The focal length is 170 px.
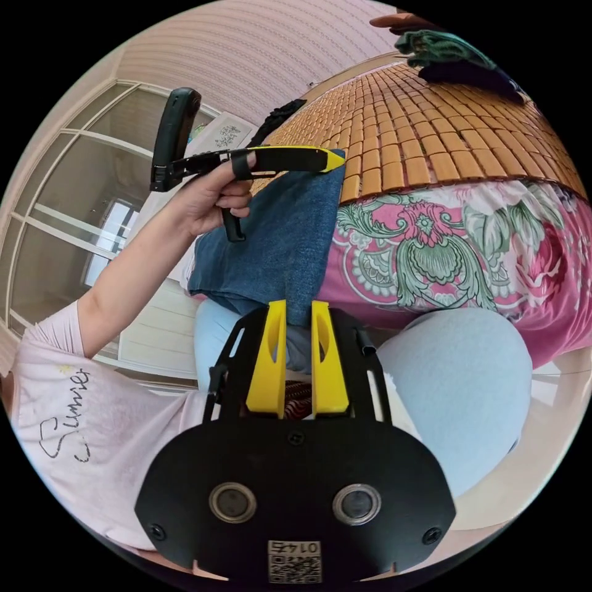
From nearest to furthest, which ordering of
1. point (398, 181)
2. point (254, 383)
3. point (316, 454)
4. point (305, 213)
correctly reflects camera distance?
1. point (316, 454)
2. point (254, 383)
3. point (398, 181)
4. point (305, 213)

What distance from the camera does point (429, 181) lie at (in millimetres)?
117

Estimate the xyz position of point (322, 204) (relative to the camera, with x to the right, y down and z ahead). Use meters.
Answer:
(0.032, -0.130, 0.203)

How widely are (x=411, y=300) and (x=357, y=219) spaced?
0.108 m

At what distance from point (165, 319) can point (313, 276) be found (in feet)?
5.690

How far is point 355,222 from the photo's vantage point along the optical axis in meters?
0.182

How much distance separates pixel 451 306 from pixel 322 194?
204mm

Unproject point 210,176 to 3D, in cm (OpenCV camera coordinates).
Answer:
(-10.3, -14.9, 15.5)

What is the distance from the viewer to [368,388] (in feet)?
0.207

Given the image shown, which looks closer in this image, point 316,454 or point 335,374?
point 316,454

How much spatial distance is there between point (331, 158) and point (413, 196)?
130mm

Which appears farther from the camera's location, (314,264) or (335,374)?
(314,264)

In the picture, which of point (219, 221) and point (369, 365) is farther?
point (219, 221)

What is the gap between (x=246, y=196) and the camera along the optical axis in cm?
20.1

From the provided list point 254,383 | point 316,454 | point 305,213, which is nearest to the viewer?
point 316,454

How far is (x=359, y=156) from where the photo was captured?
192 mm

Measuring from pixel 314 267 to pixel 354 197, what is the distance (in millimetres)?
102

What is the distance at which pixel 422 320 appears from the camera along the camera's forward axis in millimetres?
151

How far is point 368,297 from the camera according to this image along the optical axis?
0.184m

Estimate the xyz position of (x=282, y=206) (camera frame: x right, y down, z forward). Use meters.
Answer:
(-0.026, -0.162, 0.259)

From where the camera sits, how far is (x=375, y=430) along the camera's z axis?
0.045 metres

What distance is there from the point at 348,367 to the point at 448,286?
0.133 meters

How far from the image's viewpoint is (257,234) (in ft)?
0.953
